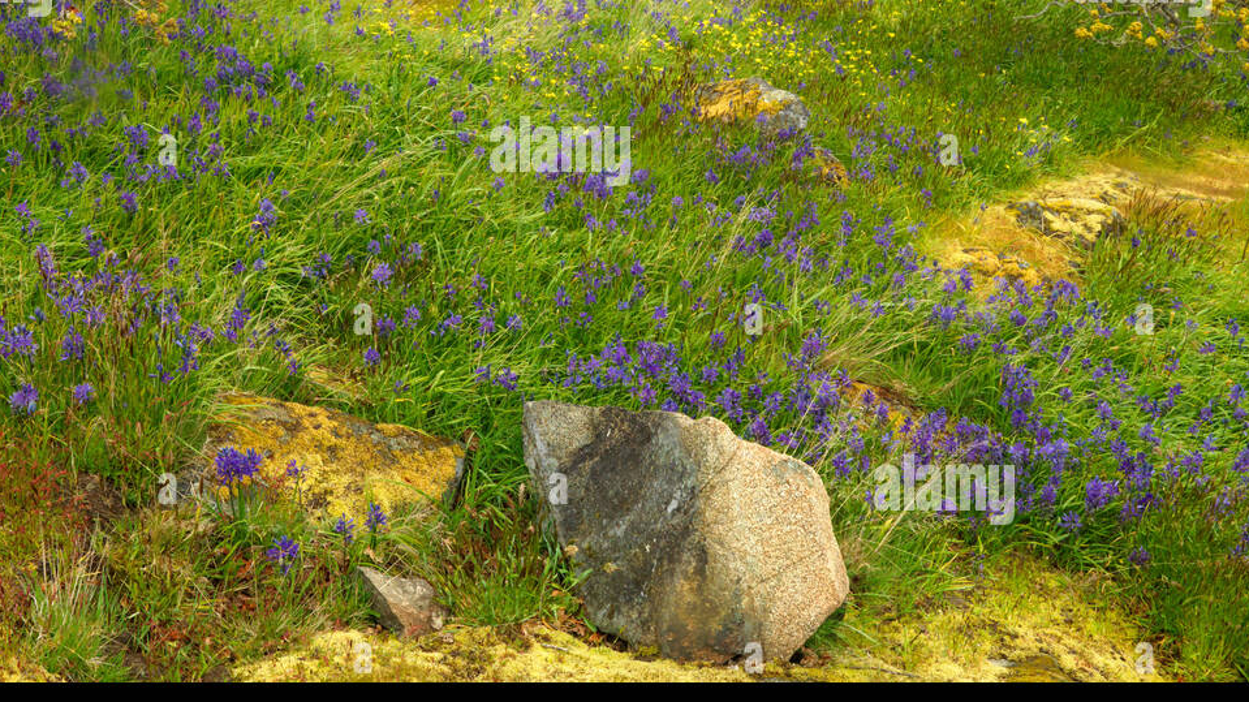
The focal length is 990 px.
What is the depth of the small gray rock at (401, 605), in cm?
343.9
